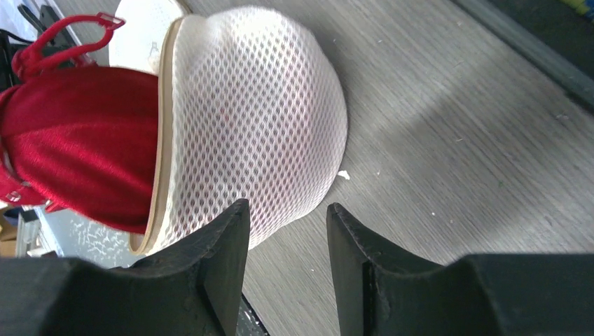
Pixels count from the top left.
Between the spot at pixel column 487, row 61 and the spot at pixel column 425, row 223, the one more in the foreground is the spot at pixel column 487, row 61.
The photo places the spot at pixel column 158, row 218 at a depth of 14.6 centimetres.
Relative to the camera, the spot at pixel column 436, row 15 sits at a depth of 17.4 centimetres.
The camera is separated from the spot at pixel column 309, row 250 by 26.9 centimetres.
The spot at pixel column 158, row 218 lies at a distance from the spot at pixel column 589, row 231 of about 22.2 centimetres.
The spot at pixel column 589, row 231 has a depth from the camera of 15.8 centimetres.
